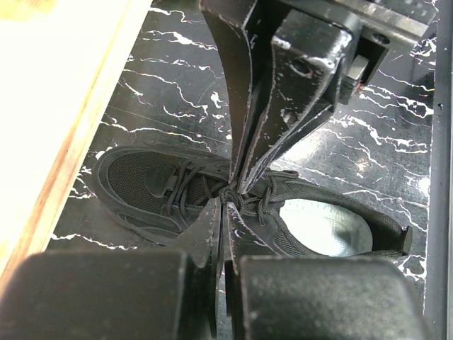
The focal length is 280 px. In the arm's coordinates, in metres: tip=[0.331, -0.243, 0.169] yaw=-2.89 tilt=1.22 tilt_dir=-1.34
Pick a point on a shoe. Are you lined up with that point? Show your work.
Shoe: at (158, 187)
Going straight down, the gripper lands at: (224, 208)
Error right in the image ≈ -0.050 m
Error up in the image ≈ 0.034 m
Image right, in the arm's axes = (cos(yaw), sin(yaw)) = (cos(-2.89), sin(-2.89)) = (-0.969, -0.249)
Image up, in the arm's axes = (-sin(yaw), cos(yaw)) = (0.249, -0.969)
Move = error right × image right + error up × image up = -0.050 × (-0.969, -0.249) + 0.034 × (0.249, -0.969) = (0.057, -0.020) m
New position = tip + move = (0.331, -0.243) + (0.057, -0.020) = (0.388, -0.263) m
Distance to move = √(0.057² + (-0.020)²) = 0.060 m
Lined up (within 0.02 m)? 0.060 ≥ 0.02, so no
